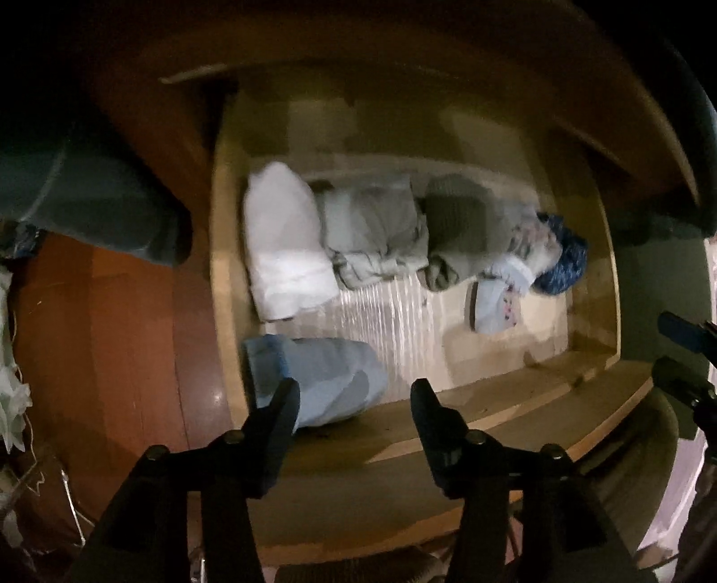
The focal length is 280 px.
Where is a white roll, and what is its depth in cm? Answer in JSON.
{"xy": [287, 247], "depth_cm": 15.2}
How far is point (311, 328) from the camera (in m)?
0.209
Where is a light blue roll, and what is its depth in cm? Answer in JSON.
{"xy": [323, 376], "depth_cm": 15.6}
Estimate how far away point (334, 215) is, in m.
0.173
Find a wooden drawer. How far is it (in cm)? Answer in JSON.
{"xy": [501, 412], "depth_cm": 16.0}
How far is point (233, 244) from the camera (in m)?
0.145
